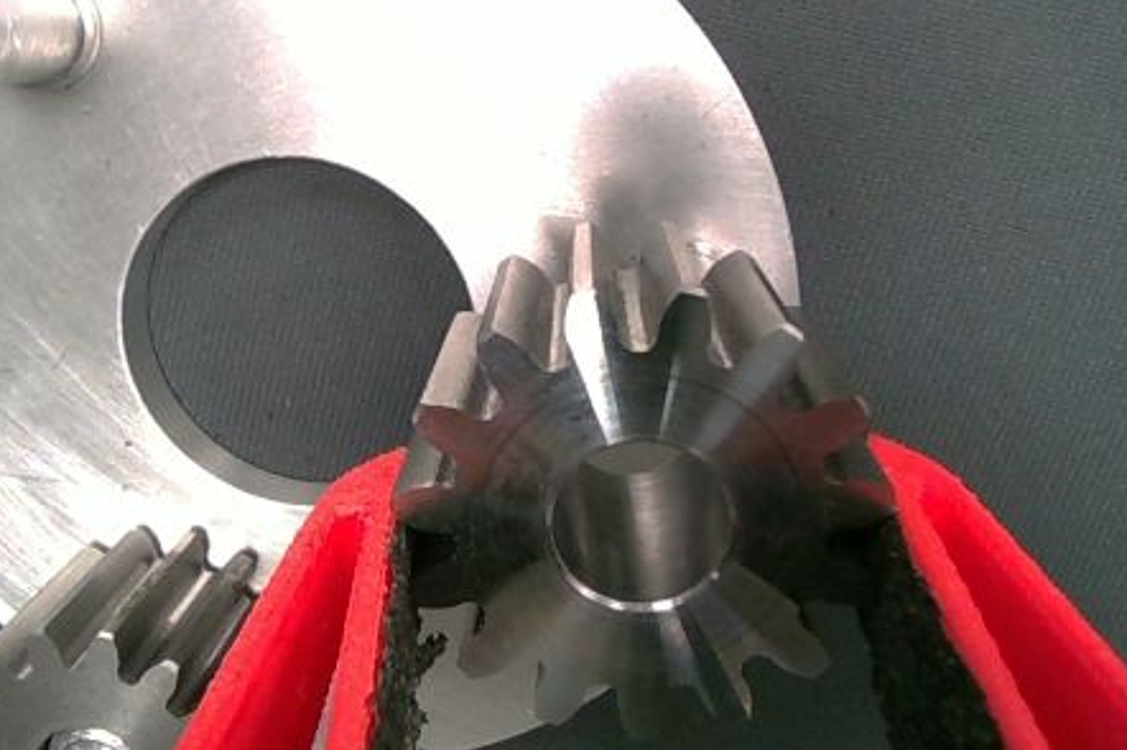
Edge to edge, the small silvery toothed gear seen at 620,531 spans 0.038 meters.
